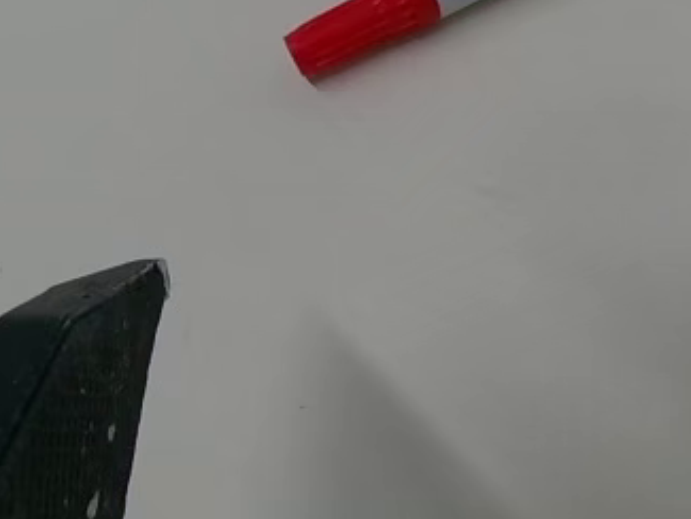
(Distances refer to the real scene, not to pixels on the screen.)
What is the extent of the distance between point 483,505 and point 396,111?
0.082m

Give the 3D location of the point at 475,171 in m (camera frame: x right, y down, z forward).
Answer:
(0.027, -0.018, 0.169)

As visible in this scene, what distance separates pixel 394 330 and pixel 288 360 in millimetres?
20

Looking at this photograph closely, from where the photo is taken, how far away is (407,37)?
18.3 cm

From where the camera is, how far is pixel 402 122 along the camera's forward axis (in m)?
0.176

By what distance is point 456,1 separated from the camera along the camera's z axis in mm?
172

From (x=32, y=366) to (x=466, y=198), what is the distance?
0.111m

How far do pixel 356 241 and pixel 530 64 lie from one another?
5.6 centimetres

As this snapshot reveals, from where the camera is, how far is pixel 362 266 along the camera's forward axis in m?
0.162

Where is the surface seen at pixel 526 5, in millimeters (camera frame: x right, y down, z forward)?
(41, -57, 182)

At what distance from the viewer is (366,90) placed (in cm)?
18.0

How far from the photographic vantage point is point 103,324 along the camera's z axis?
0.269ft

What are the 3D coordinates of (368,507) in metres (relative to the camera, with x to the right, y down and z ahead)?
(0.004, 0.042, 0.144)

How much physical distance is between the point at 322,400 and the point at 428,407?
1.9 cm

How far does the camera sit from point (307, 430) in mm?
149

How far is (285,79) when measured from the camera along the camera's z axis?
0.601 ft

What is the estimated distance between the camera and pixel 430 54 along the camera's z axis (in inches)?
7.12
